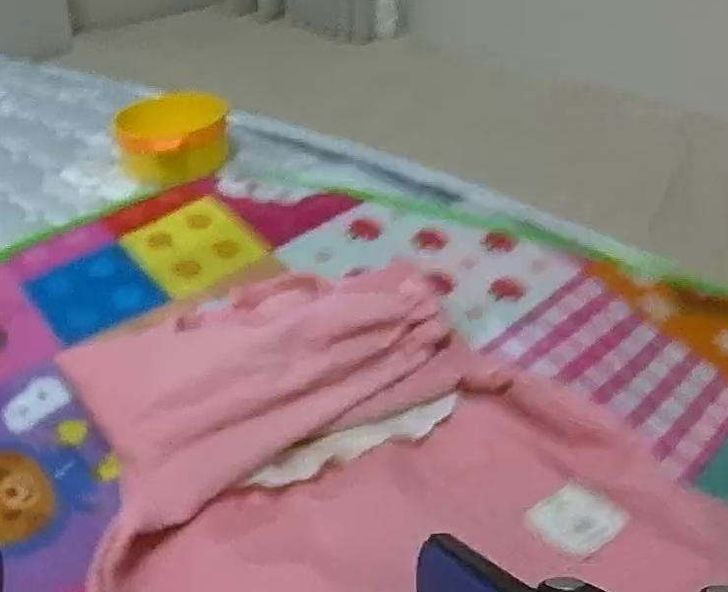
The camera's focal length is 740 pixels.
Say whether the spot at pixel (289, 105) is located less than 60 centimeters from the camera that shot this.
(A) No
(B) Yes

A

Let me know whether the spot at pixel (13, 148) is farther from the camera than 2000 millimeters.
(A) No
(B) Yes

A

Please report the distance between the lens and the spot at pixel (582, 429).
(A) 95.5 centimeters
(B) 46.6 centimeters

B

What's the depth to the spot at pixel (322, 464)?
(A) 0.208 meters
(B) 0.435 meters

B

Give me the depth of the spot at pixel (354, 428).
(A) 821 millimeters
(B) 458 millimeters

B

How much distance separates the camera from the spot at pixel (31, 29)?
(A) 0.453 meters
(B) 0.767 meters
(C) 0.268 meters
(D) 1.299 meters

D

